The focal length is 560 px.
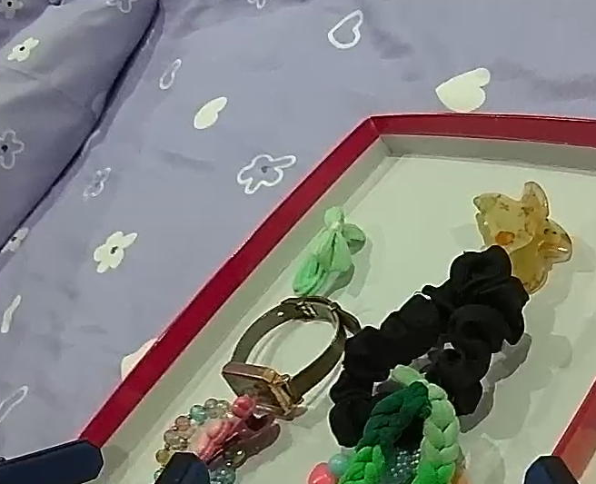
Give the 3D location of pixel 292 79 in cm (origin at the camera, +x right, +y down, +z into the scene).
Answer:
(-0.7, -13.6, 45.4)

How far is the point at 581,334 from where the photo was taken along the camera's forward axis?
0.595ft

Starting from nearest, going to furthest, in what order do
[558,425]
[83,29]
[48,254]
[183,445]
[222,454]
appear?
[558,425] < [222,454] < [183,445] < [48,254] < [83,29]

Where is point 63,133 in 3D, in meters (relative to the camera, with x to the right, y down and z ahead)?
(-0.288, -0.139, 0.636)

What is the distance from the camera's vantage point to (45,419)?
32.7 cm

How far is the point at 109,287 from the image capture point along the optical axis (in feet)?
1.317

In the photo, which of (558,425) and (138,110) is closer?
(558,425)

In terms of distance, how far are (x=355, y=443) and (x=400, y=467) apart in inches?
1.03

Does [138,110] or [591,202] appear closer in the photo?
[591,202]

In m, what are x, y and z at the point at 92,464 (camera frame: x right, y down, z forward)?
(-0.096, 0.097, 0.226)

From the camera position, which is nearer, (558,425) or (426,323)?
(558,425)

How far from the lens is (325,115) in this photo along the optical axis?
1.296 feet

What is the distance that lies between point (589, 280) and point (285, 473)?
145 millimetres

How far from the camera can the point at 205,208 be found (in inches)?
15.62

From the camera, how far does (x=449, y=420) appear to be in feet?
0.528

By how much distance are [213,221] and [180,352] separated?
4.43 inches

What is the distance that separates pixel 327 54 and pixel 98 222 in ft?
0.815

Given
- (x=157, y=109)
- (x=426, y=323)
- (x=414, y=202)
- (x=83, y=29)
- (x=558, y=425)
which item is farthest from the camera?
(x=83, y=29)

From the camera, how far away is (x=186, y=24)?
0.626 m

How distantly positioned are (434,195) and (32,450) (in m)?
0.288

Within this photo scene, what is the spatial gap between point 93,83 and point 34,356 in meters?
0.393

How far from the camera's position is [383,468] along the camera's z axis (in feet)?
0.548

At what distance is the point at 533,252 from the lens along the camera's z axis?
0.665ft
